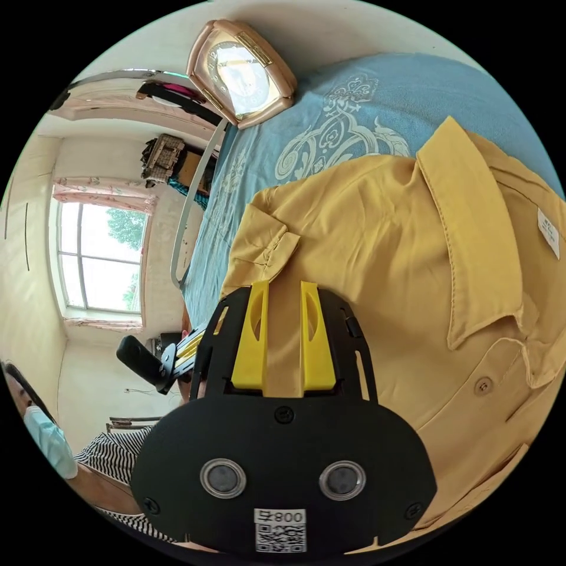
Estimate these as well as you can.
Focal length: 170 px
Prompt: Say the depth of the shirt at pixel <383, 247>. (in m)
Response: Roughly 0.120 meters.

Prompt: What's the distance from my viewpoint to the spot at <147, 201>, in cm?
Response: Roughly 171.9 centimeters.

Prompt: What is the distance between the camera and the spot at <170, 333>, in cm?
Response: Roughly 319.1 centimeters.

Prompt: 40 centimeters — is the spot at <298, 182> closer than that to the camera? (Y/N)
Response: Y.

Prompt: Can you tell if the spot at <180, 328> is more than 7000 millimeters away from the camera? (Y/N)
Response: N.

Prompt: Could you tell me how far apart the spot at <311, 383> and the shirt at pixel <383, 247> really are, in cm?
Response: Roughly 11.7 centimeters.

